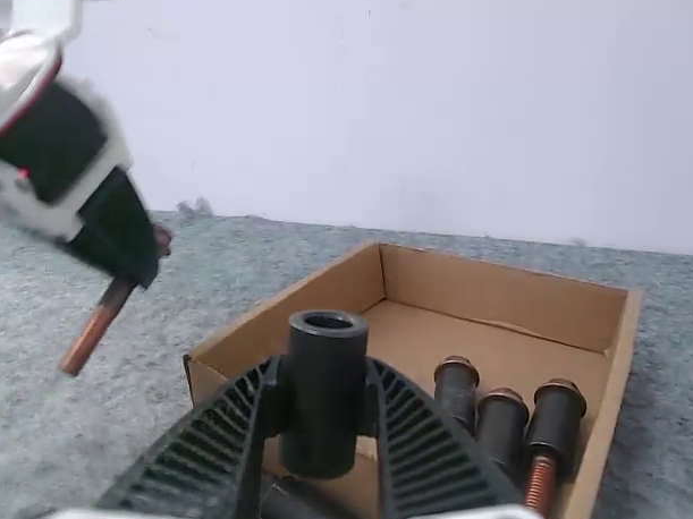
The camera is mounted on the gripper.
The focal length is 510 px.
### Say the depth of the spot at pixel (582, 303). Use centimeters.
25.8 cm, roughly.

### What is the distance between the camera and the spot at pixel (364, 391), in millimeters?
I'd say 117 mm.

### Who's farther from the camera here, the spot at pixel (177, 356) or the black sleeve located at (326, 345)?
I'd go with the spot at pixel (177, 356).

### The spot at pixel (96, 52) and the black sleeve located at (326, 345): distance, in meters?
My estimate is 0.515 m.

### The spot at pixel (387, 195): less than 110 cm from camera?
Yep

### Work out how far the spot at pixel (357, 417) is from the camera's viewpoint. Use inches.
The spot at pixel (357, 417) sits about 4.7 in away.

